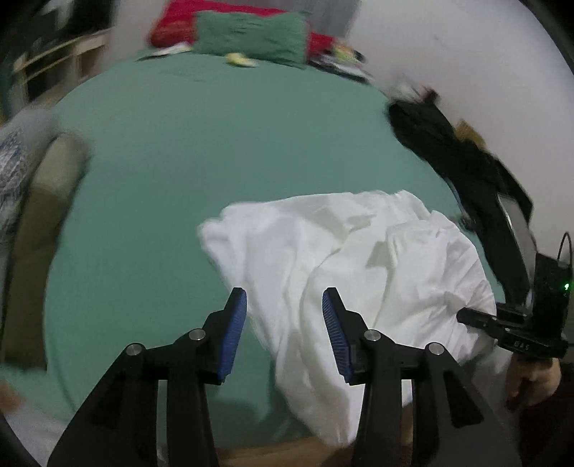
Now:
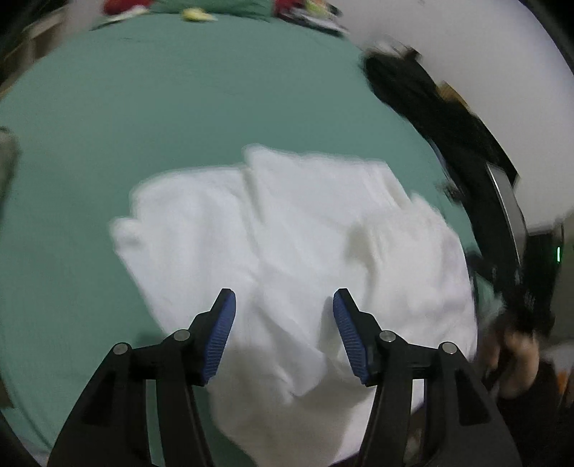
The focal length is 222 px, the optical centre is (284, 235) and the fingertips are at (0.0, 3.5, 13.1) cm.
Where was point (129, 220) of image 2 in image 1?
[216, 222]
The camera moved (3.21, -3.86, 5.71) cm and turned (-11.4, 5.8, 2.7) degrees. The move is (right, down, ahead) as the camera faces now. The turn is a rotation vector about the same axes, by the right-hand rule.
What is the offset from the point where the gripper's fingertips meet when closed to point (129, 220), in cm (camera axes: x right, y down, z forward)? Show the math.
Match in image 1: (216, 222)
Lens distortion: too large to triangulate
Estimated depth ≈ 13.7 cm
Right of the camera ≈ -11.7 cm
Down from the camera ≈ -1.1 cm
From the fingertips = (right, down, depth) - fingertips = (-11.7, -1.1, 13.7) - (0.0, 3.5, 13.1) = (-11.7, -4.6, 0.6) cm
Between the fingers? no
